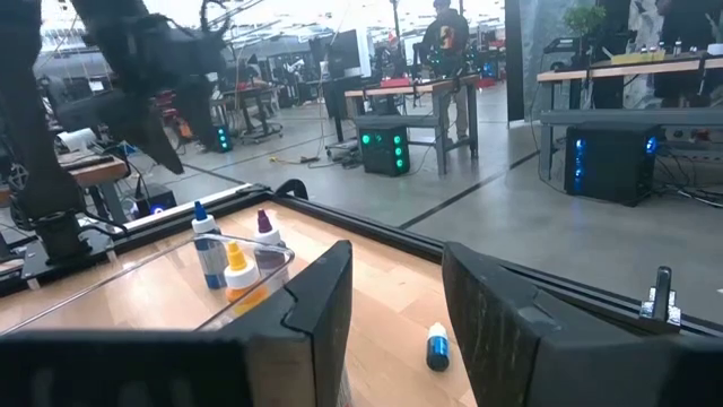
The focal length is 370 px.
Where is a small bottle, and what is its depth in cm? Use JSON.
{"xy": [437, 345], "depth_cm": 30.9}
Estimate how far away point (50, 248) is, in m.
0.59
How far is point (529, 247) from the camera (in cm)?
202.8
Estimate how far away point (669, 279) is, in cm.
31.1
